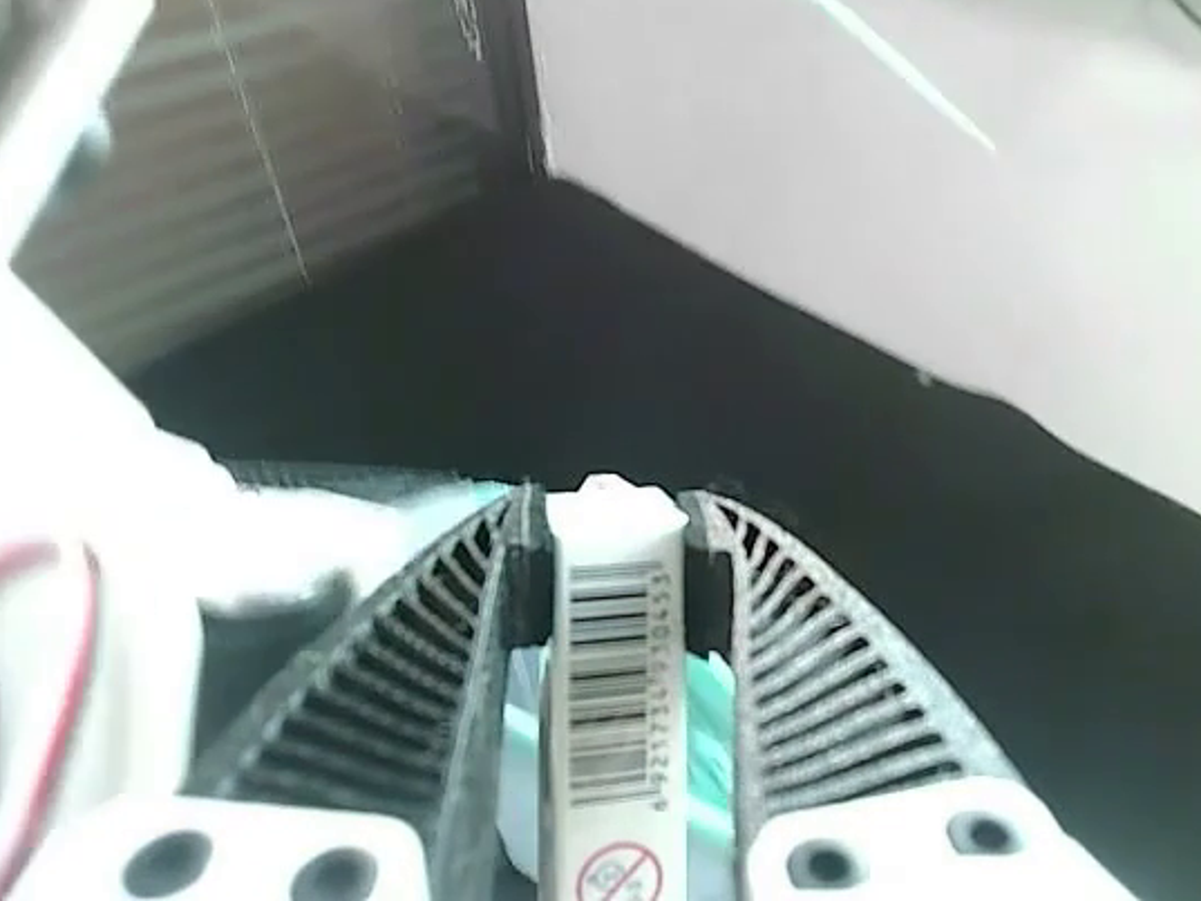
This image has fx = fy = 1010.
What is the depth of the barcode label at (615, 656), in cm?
12.8
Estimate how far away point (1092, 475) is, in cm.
50.4
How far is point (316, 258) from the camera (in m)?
0.666
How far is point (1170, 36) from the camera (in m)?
0.338
